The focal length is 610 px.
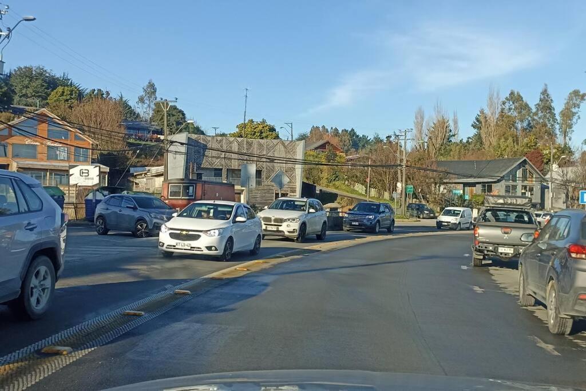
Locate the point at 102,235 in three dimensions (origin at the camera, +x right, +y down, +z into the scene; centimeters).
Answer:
(-734, 152, 2358)

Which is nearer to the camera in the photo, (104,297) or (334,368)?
(334,368)

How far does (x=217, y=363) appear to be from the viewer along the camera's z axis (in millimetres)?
6129

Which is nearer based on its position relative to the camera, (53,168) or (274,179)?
(274,179)

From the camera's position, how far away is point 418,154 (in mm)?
73500

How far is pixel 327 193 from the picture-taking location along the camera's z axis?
7294 cm

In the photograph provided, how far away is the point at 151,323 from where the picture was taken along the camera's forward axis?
802 centimetres

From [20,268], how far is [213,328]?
2421 millimetres

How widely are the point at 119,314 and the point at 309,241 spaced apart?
55.3 ft

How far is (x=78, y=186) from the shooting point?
144ft

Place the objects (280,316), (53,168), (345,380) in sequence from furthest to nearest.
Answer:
(53,168)
(280,316)
(345,380)

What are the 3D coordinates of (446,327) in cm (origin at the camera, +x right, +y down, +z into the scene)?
(217, 186, 866)

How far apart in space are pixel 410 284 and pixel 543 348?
574 cm

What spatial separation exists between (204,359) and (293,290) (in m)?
5.26

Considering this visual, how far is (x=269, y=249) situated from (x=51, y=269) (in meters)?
12.4

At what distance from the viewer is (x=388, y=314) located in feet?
31.0

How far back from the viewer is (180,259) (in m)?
15.8

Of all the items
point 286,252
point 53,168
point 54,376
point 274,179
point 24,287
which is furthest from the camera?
point 53,168

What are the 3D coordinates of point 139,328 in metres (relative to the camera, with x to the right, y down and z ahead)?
(-1.91, 1.66, 7.65)

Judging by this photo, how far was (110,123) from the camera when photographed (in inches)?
2751

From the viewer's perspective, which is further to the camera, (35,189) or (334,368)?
(35,189)

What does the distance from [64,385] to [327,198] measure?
6758cm

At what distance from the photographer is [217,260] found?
15992 mm
